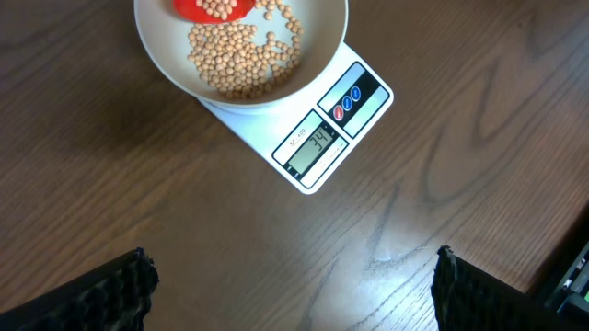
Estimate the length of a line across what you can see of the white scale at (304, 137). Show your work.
Actual size ≈ 15.2 cm
Edges: (255, 150), (348, 46)
Size in the image = √((348 − 255)² + (150 − 46)²) = 140 px
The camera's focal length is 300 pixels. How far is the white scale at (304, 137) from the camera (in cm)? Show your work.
Distance = focal length × actual size ÷ size in the image = 300 × 15.2 ÷ 140 = 32.6 cm
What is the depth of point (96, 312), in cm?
7.3
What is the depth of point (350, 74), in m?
0.324
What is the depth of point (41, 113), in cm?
31.3
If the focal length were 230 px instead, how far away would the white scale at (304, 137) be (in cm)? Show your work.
Distance = focal length × actual size ÷ size in the image = 230 × 15.2 ÷ 140 = 25.0 cm
